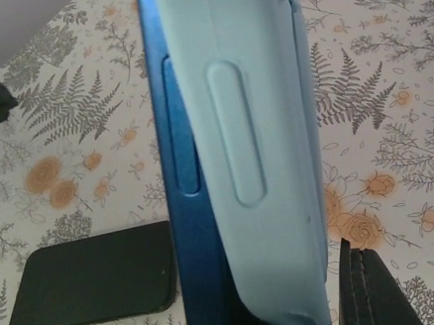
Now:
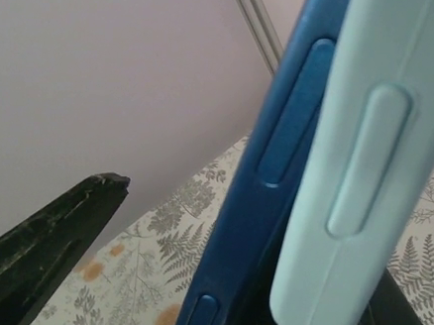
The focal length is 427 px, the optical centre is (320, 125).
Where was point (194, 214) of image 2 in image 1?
[55, 63]
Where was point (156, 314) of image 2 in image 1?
[25, 171]
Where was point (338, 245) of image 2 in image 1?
moved
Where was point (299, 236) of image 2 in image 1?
moved
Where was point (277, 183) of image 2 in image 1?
on the gripper
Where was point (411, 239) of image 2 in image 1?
[297, 50]
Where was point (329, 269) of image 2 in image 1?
moved
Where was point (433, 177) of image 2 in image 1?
out of view
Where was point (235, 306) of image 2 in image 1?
on the gripper
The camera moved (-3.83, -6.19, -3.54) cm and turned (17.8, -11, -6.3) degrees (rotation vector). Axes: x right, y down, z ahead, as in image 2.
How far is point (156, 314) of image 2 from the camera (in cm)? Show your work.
In image 1: (25, 171)
Lens distortion: small
With the camera's turn undone = (25, 171) rotated by (-17.8, 11, 6.3) degrees = (108, 273)
Shift in x = 108 - 156 = -48 px
Pixels from centre = 108 - 320 = -212 px
Depth = (focal length * move right - pixels from centre * move ahead) / shift = (427 * (-3.83) - (-212) * (-3.54)) / (-48) = (-1635.41 - 750.48) / (-48) = -2385.89 / (-48) = 49.7 cm
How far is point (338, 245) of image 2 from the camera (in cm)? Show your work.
In image 1: it moved, so can't triangulate
Depth by eye ≈ 4.9 cm
